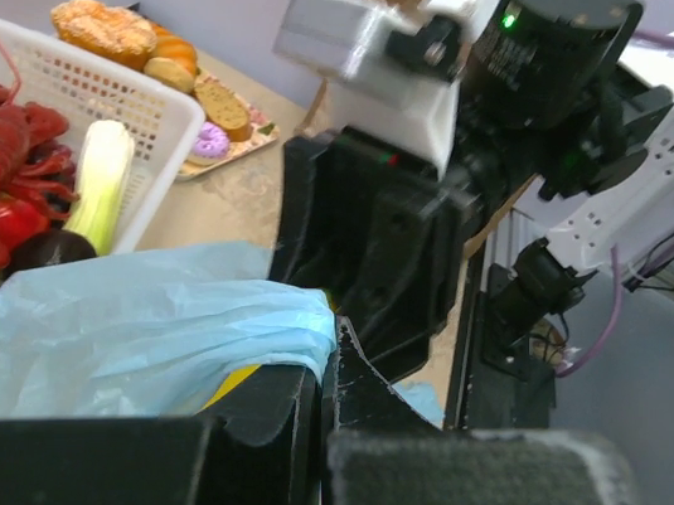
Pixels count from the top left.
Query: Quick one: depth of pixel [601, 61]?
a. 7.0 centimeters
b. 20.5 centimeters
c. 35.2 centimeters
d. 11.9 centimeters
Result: b. 20.5 centimeters
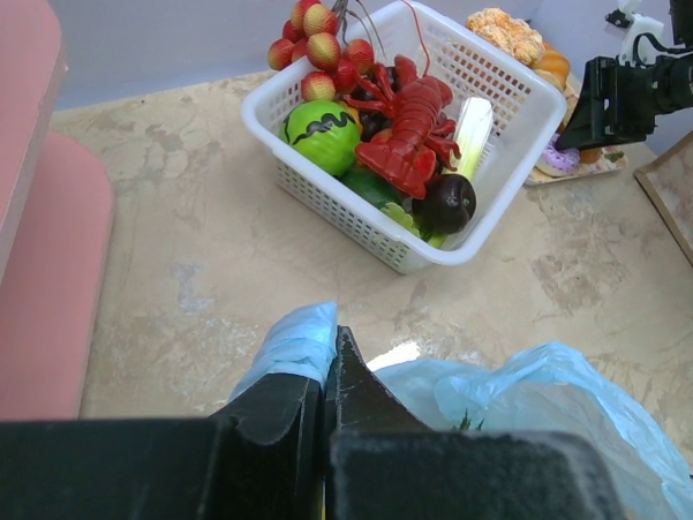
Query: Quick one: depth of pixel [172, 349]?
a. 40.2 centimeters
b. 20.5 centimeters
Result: a. 40.2 centimeters
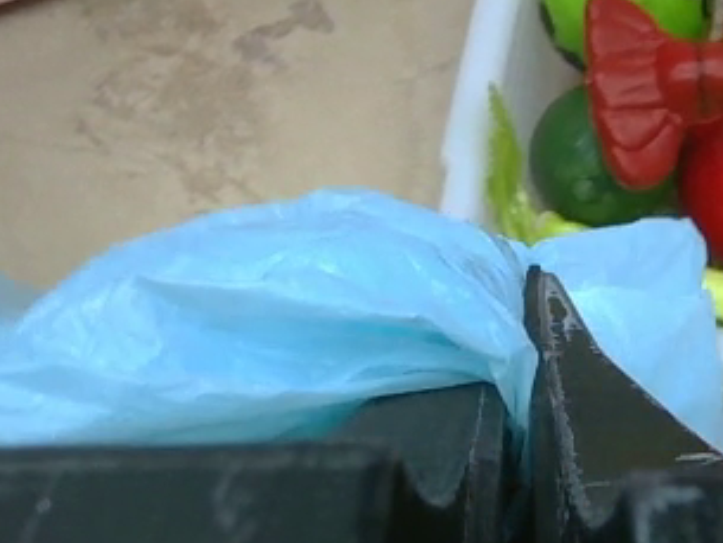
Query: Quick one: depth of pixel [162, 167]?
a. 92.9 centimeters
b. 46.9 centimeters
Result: b. 46.9 centimeters
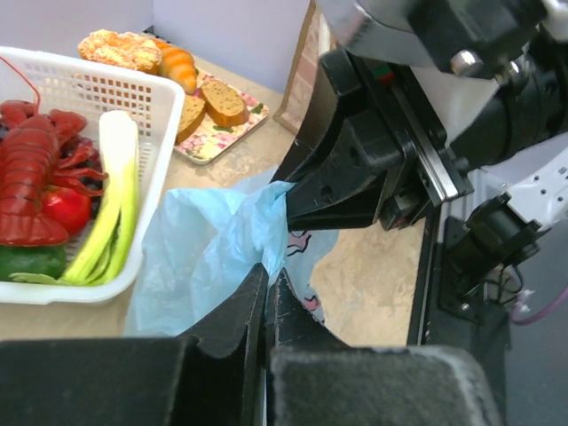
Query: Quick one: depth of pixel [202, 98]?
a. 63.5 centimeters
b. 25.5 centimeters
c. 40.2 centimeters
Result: a. 63.5 centimeters
